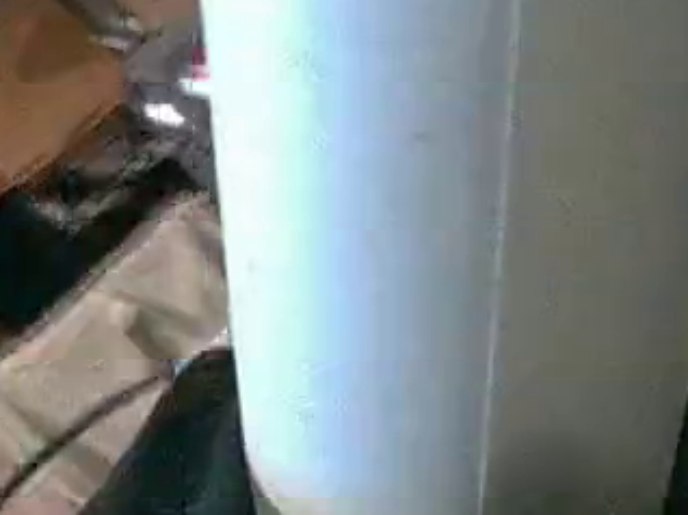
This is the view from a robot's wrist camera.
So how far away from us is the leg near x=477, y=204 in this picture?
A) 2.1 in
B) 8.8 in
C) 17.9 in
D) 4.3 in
A

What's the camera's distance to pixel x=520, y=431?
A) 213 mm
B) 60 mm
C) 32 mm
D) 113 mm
B

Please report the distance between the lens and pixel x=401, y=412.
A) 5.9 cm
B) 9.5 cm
A

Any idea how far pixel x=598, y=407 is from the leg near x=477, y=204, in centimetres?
1.9 cm

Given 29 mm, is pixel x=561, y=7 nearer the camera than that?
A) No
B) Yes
A

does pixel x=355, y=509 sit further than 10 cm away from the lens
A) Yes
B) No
B

